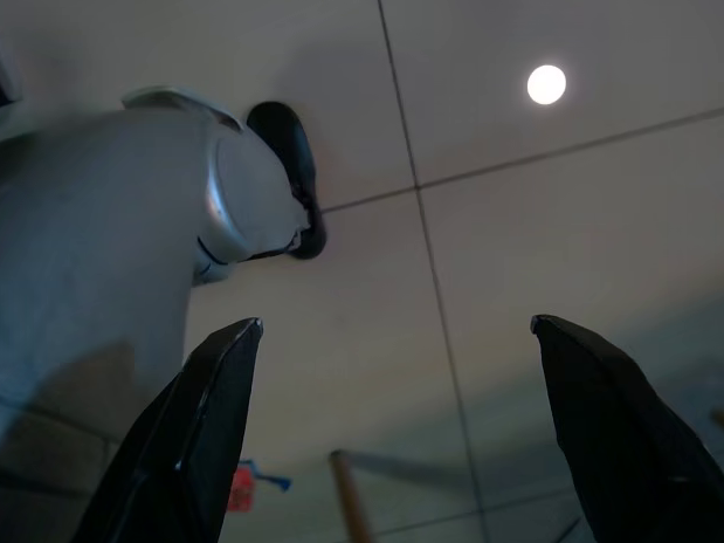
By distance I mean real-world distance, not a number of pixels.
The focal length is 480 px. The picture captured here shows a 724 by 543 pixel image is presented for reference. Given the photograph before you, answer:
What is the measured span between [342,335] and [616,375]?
542 mm

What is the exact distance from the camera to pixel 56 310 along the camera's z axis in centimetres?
10.1

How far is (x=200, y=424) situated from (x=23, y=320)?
0.049m

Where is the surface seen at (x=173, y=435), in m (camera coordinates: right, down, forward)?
(-0.028, 0.025, 0.072)

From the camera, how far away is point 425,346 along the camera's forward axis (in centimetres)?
64.2

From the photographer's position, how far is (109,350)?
0.356 ft

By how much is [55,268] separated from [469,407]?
0.659 meters

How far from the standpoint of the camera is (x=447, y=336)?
2.098 feet

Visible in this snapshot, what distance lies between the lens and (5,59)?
0.471m

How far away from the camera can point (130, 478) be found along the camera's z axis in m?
0.066

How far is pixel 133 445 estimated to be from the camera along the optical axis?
7.2 cm

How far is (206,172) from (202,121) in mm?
34

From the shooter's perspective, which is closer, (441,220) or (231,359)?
(231,359)

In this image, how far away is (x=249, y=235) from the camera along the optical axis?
0.226m

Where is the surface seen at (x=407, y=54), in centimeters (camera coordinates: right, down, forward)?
(5.1, -24.1, 52.4)

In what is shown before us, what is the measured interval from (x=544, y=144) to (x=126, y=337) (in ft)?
1.813

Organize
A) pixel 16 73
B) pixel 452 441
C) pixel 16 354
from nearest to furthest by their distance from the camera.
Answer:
pixel 16 354
pixel 16 73
pixel 452 441

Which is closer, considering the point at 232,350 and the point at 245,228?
the point at 232,350

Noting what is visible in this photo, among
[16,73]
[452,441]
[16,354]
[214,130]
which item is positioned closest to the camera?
[16,354]

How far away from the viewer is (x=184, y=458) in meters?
0.069

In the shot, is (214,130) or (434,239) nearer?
(214,130)

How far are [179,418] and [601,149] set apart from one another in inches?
24.16

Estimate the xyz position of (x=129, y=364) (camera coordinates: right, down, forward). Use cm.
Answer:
(-5.6, 2.2, 11.3)
